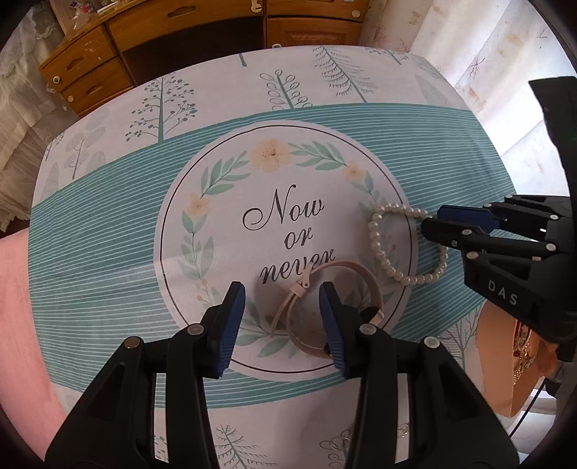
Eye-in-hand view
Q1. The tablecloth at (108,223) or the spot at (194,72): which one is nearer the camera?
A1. In the comparison between the tablecloth at (108,223) and the spot at (194,72), the closer to the camera is the tablecloth at (108,223).

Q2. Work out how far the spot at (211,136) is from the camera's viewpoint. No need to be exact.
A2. From where the picture was taken, the spot at (211,136) is about 18 centimetres away.

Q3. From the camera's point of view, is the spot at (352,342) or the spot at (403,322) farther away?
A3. Looking at the spot at (403,322) and the spot at (352,342), the one further back is the spot at (403,322).

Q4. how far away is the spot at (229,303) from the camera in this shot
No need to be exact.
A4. Along the camera's viewing axis, the spot at (229,303) is 9 centimetres out.

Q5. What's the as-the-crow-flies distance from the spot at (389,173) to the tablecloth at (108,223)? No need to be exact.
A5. The distance separating the spot at (389,173) and the tablecloth at (108,223) is roughly 25 centimetres.

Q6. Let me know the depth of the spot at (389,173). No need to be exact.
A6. The camera is separated from the spot at (389,173) by 17 centimetres.

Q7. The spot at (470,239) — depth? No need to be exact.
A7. Along the camera's viewing axis, the spot at (470,239) is 9 centimetres out.

